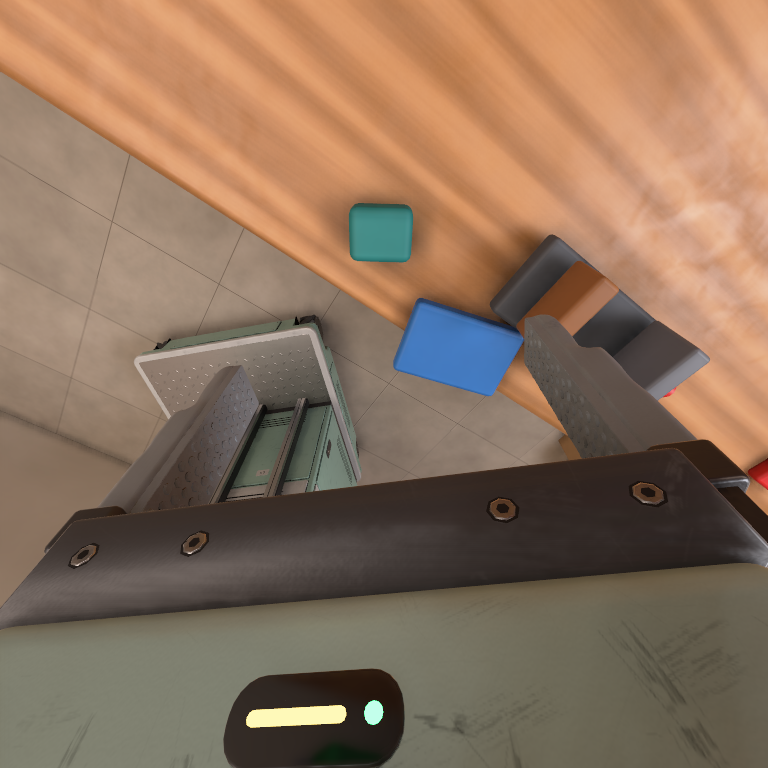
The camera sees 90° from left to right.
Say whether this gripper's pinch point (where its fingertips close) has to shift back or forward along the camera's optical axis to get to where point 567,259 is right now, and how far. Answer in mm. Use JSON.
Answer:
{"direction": "forward", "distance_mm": 209}

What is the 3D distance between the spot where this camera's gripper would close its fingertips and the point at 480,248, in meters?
0.292

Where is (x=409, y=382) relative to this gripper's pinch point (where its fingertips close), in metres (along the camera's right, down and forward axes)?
(0.092, 0.003, 1.207)

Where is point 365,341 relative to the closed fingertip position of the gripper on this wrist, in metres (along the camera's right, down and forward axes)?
(-0.061, -0.134, 1.122)

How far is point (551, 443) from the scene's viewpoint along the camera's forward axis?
150.0cm

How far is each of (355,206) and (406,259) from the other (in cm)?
6.7

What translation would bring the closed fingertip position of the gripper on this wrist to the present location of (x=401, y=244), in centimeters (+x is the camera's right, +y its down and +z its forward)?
(1.7, -12.3, 20.6)

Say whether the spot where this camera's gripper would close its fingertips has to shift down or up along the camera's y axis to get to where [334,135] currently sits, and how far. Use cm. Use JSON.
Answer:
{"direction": "up", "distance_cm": 21.6}

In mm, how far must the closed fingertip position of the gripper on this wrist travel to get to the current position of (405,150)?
284

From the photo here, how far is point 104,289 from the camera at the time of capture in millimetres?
1194

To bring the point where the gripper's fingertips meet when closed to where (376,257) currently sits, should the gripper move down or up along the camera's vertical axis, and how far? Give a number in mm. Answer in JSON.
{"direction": "up", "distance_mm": 114}

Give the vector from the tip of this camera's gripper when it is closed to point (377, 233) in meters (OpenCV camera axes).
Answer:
(-0.005, -0.132, 0.201)

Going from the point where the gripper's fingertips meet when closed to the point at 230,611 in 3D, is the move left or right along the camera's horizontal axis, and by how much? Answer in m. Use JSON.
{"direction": "left", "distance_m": 0.020}

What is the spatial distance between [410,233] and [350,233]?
2.22 inches

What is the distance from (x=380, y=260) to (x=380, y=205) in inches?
1.92

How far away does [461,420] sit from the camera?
1.447 meters

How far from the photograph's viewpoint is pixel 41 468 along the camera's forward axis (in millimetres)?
1407

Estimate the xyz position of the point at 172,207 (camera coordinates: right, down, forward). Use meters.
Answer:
(-0.591, -0.493, 1.061)

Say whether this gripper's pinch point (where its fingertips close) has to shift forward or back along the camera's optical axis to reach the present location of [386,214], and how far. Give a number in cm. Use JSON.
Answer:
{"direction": "forward", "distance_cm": 19.2}

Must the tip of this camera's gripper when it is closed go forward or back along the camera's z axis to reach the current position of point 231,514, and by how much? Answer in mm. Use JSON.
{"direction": "back", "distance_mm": 85}
